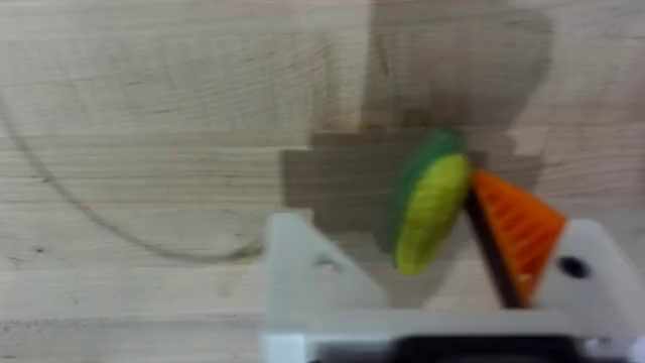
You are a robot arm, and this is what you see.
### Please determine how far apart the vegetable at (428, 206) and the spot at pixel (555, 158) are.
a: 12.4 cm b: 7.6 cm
b

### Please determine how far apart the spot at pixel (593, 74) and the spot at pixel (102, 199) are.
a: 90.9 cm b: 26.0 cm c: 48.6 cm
b

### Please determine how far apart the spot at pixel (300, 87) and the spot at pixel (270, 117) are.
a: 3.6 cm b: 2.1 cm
b

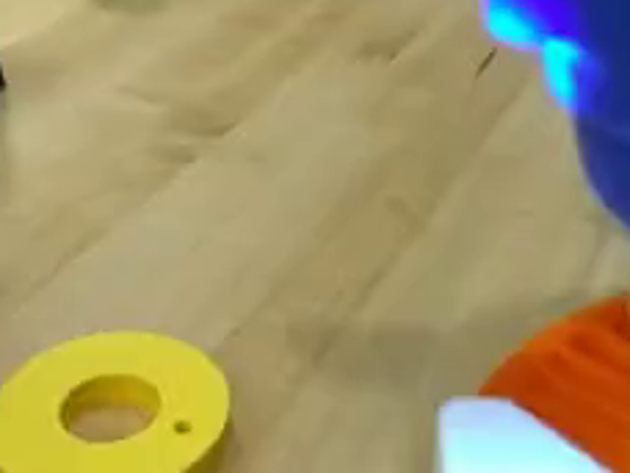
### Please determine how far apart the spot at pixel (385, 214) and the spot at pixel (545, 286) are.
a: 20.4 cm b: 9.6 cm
b

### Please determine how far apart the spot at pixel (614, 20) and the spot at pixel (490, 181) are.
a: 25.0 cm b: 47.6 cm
b

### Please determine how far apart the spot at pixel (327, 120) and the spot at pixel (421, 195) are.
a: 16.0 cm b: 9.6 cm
b

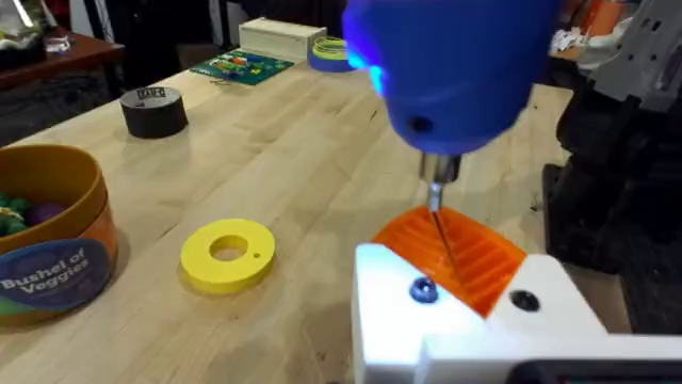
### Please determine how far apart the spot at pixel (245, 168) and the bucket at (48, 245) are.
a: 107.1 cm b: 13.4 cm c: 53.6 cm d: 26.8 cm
d

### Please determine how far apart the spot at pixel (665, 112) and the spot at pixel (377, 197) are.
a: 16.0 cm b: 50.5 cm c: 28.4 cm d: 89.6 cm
c

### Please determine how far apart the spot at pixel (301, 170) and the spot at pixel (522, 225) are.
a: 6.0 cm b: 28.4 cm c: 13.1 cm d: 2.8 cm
b

